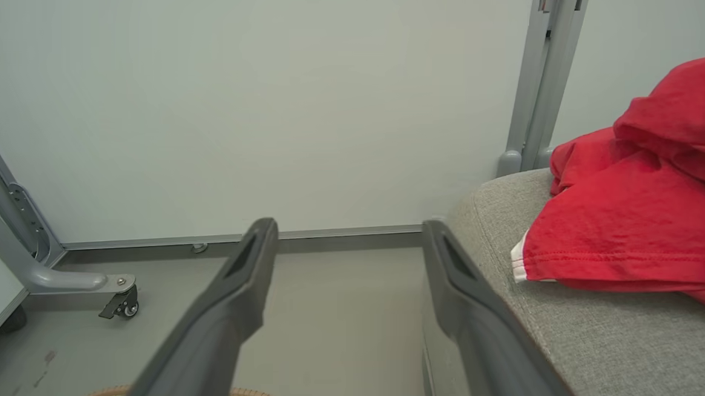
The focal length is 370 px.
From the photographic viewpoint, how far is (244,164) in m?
0.68

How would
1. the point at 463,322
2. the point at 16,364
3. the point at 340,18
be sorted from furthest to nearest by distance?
the point at 16,364 > the point at 340,18 > the point at 463,322

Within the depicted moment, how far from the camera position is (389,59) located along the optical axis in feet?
1.91

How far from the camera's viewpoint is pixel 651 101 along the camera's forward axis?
9.61 inches

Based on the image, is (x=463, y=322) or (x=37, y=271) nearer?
(x=463, y=322)

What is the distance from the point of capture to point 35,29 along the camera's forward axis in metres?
0.53

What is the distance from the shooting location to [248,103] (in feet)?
2.01

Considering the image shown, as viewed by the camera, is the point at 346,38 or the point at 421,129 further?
the point at 421,129

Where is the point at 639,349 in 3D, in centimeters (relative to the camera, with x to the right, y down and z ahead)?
(16.9, 9.0, 21.5)

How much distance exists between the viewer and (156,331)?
0.66m

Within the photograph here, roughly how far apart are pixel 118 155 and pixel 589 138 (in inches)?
28.53

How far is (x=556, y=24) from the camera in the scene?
1.853 ft

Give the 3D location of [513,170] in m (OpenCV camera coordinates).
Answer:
(0.294, -0.051, 0.675)

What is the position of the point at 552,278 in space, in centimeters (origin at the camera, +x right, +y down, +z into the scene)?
(13.5, 5.5, 25.0)

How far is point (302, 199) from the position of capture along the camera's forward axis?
2.367ft

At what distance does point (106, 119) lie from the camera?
61.6cm

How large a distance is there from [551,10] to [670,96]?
40.3cm

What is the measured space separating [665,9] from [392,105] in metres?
0.43

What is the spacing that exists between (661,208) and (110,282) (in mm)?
806

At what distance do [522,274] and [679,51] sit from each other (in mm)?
579

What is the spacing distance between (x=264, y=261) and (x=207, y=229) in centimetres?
72.2

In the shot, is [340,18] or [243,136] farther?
[243,136]

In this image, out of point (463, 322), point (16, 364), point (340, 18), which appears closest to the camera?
point (463, 322)
